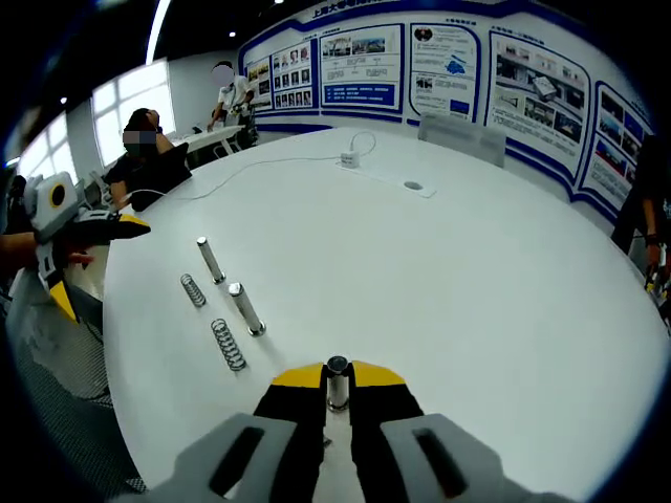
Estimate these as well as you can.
camera-to-spot at pixel <477, 329> distance - 179 mm.
the spot at pixel <186, 309> depth (from camera) - 198 mm.
depth at the spot at pixel <403, 97> - 1699 mm.
range the spot at pixel <324, 193> to the spot at pixel <403, 97> - 2084 mm.
depth of the spot at pixel <368, 305> - 208 mm.
distance camera to the spot at pixel <489, 276> - 232 mm.
farther object (the spot at pixel <481, 368> | the spot at pixel <324, 193>) - The spot at pixel <324, 193>.
